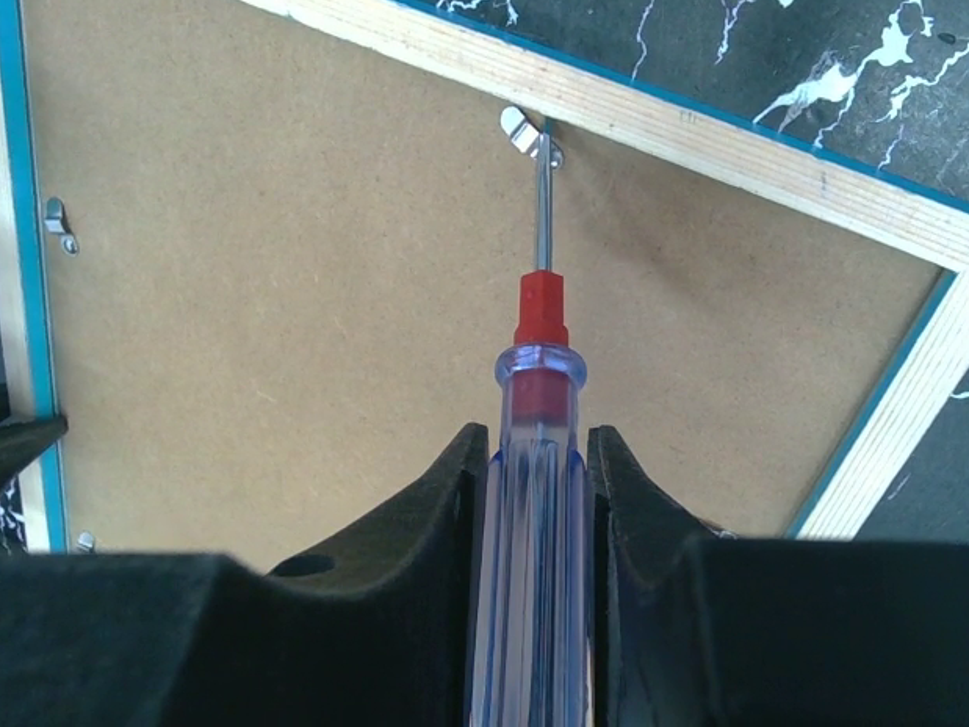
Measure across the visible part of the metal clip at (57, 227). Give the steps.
Real span ≈ 2.1 cm
Edge pixels: (48, 200), (67, 253)
Span in pixels = √((67 - 48)² + (253 - 200)²) = 56 px
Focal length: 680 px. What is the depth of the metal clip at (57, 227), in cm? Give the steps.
Depth = focal length · real span / span in pixels = 680 · 2.1 / 56 = 25.5 cm
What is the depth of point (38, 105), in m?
0.24
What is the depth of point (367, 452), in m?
0.26
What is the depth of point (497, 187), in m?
0.21
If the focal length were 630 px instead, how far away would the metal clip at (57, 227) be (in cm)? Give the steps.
Depth = focal length · real span / span in pixels = 630 · 2.1 / 56 = 23.6 cm
